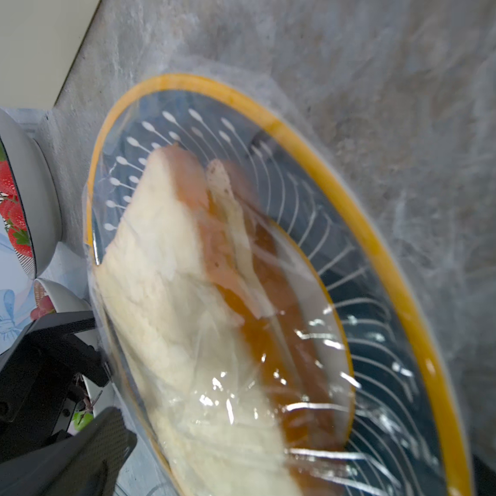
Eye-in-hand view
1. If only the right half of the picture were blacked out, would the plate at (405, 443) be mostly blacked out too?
yes
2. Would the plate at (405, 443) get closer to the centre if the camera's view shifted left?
no
